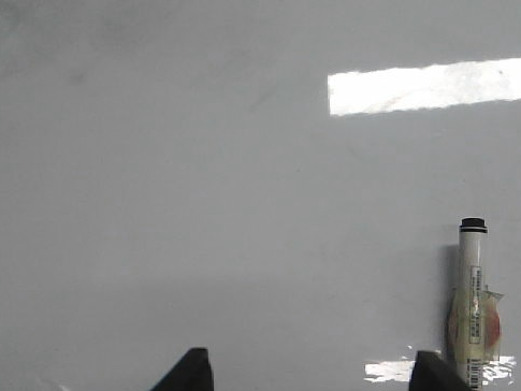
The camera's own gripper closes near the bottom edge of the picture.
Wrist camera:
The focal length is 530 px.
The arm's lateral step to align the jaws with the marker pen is 4 in to the right.
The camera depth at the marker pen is 12 in.
